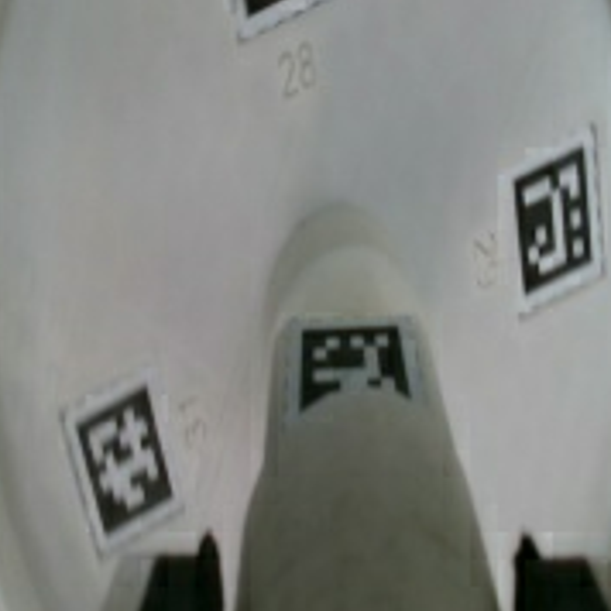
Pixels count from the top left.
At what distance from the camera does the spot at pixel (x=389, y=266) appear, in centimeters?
14.7 centimeters
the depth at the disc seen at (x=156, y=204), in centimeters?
14.5 centimeters
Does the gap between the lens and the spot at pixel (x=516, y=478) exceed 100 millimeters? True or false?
true
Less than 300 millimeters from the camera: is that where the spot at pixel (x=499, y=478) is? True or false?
true
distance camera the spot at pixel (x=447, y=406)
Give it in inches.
6.2 inches
